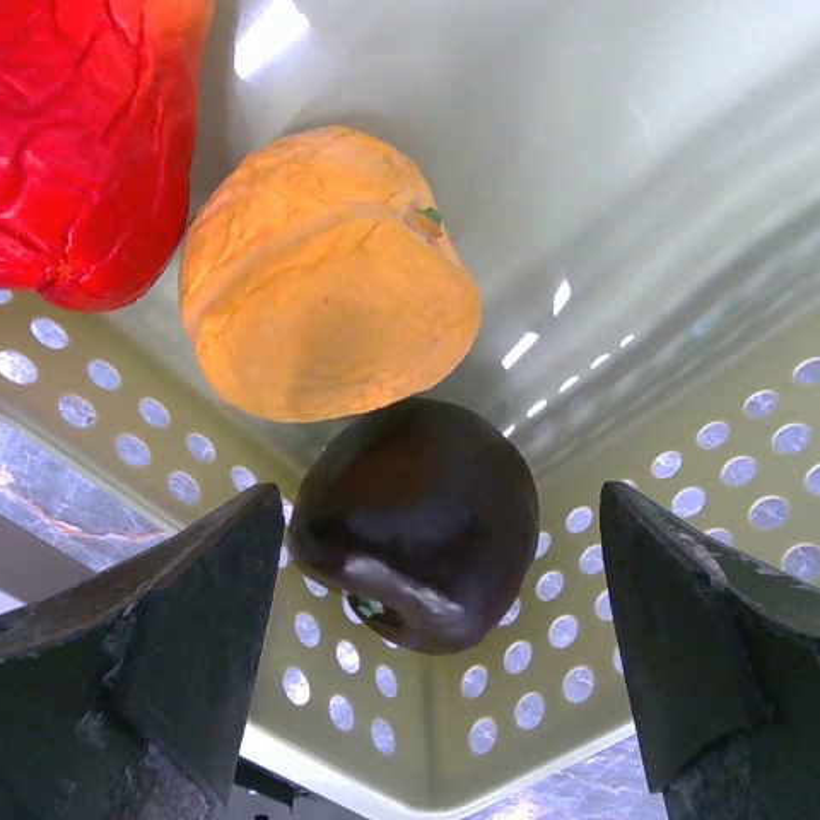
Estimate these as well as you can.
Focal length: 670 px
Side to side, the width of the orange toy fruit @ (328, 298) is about 5.6 centimeters.
